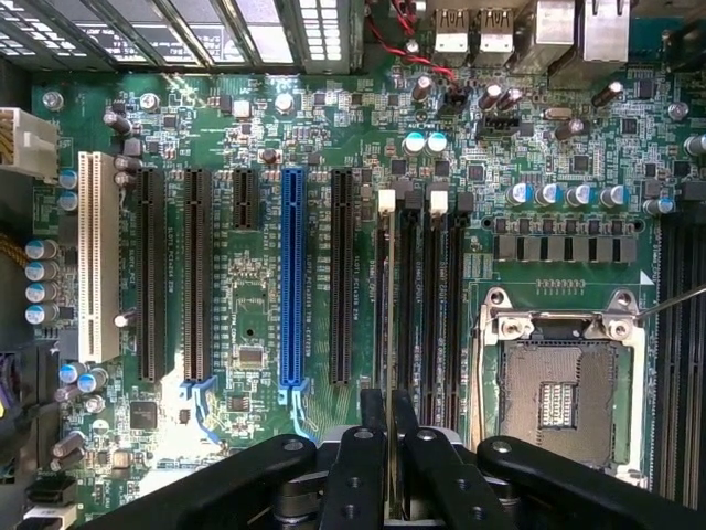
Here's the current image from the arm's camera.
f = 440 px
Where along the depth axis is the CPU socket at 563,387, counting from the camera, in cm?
18.8 cm
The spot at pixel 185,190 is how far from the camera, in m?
0.178 m
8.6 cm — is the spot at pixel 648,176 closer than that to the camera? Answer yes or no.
No
